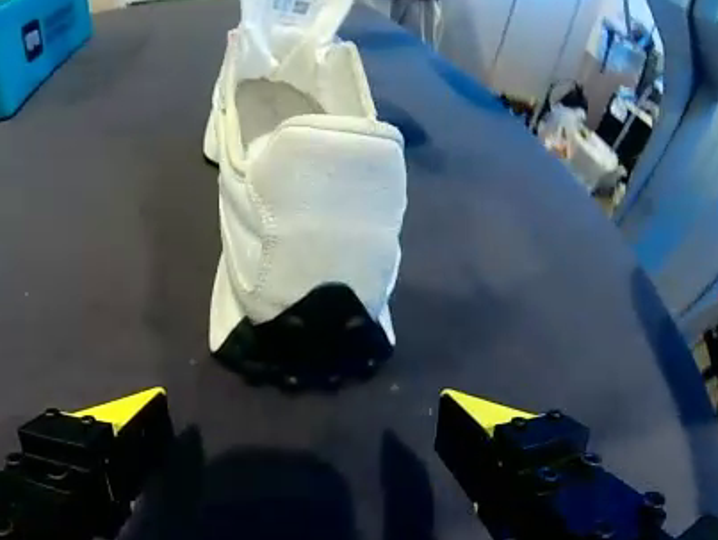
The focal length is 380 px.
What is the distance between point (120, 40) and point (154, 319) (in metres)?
0.585

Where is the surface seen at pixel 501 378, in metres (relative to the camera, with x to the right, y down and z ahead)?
(0.082, 0.061, 0.197)

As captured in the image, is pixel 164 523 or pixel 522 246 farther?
pixel 522 246

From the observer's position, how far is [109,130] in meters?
0.277

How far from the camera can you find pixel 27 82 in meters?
0.293

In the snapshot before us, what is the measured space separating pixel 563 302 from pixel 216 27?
652 millimetres

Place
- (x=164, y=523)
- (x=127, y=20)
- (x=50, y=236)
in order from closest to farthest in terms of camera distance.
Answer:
(x=164, y=523) < (x=50, y=236) < (x=127, y=20)

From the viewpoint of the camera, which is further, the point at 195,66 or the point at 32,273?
the point at 195,66

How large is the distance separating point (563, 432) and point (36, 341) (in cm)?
23.5

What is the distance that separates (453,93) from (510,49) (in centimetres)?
224.4

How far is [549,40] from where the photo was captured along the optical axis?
200.5 cm

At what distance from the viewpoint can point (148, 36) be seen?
475 millimetres

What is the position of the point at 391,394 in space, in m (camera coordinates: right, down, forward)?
(0.017, 0.062, 0.180)

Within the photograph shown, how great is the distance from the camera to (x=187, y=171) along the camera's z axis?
0.258 metres

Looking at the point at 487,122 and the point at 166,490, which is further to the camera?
the point at 487,122

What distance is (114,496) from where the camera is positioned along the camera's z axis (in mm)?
59

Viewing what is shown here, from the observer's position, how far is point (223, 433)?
15.0 centimetres

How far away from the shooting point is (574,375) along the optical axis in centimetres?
20.6

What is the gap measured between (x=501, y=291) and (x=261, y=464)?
0.179m

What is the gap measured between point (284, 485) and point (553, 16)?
282.3 cm

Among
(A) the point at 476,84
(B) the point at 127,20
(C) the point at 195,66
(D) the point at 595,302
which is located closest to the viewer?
(D) the point at 595,302

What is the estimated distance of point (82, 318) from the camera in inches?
6.50

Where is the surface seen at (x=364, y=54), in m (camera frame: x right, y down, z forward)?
(0.017, -0.322, 0.500)
